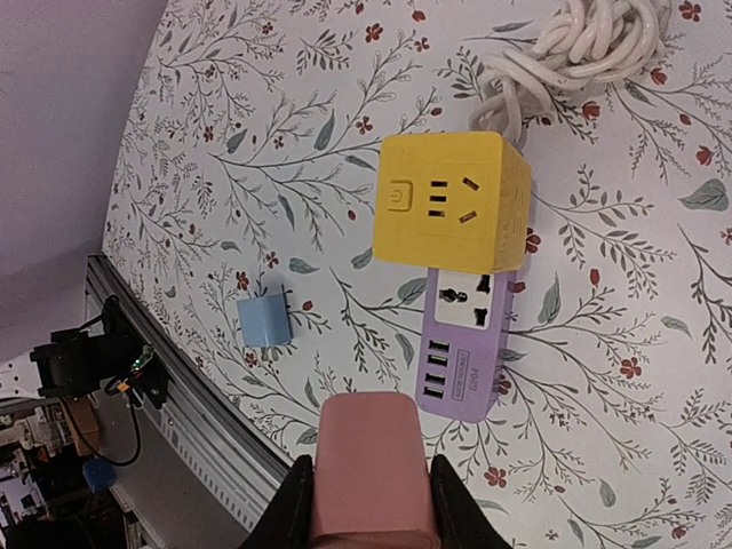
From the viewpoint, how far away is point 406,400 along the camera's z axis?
0.096 m

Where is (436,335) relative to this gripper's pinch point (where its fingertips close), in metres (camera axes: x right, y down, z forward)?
(0.040, -0.014, 0.139)

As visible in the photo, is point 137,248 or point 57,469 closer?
point 137,248

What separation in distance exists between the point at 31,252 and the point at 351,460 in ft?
2.242

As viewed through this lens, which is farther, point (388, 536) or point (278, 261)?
point (278, 261)

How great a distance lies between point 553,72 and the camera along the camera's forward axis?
0.173 m

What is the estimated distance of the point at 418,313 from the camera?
0.888ft

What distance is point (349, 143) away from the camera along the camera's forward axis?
28.8 cm

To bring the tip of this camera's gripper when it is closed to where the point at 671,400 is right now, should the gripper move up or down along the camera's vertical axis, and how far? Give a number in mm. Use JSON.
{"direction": "down", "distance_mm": 28}

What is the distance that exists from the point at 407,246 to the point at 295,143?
0.625 ft

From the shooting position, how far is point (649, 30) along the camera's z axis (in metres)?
0.138

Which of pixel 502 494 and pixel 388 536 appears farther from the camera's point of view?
pixel 502 494

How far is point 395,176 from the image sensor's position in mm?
173

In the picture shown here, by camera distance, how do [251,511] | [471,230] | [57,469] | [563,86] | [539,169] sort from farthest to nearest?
[57,469] > [251,511] > [539,169] > [563,86] > [471,230]

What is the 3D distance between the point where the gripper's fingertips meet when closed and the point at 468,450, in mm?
195

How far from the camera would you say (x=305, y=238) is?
12.45 inches

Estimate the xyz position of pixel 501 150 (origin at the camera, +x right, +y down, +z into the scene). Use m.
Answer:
(0.053, -0.049, 0.145)

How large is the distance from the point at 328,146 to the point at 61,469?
386.9cm

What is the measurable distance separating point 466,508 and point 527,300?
0.610 ft

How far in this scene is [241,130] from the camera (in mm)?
349

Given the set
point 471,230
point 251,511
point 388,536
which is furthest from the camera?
point 251,511

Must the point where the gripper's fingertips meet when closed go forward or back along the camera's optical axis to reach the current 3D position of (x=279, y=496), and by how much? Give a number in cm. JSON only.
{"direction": "back", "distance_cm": 2.0}

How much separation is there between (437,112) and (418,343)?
0.162 metres

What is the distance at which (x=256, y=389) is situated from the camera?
0.363 m

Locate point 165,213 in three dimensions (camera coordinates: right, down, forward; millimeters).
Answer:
(-246, -72, 428)

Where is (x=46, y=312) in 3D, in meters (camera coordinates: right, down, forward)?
(-0.586, 0.073, 0.542)

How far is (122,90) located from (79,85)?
0.075 metres
